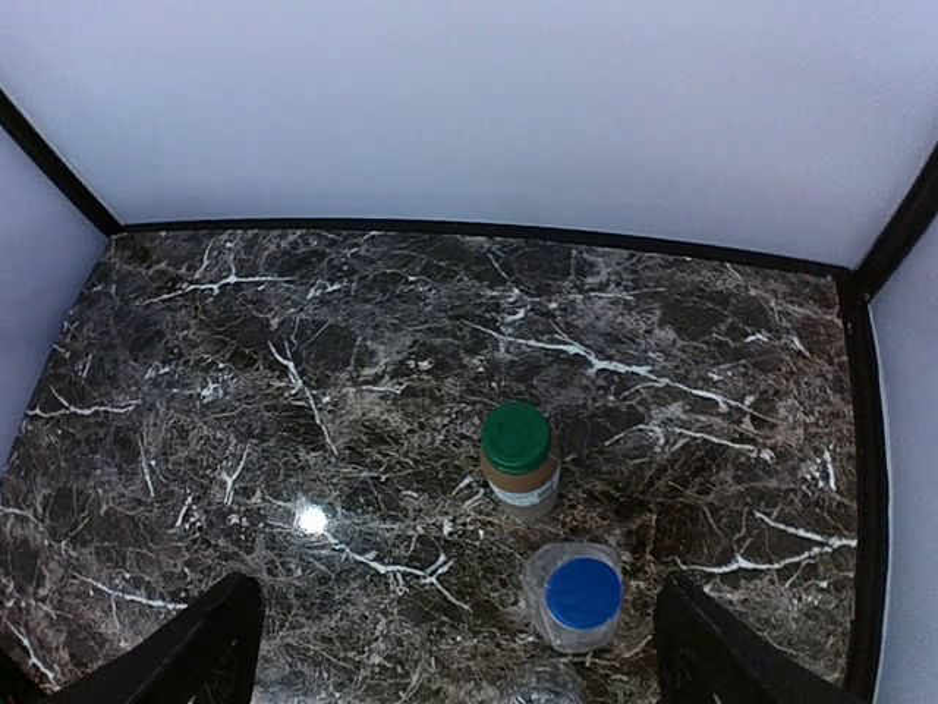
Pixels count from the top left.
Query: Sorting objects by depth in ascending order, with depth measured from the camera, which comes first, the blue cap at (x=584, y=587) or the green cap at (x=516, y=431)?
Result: the blue cap
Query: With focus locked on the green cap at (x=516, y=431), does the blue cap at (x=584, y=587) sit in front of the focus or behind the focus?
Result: in front of the focus
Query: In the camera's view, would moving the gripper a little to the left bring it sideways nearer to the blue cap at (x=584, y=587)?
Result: no
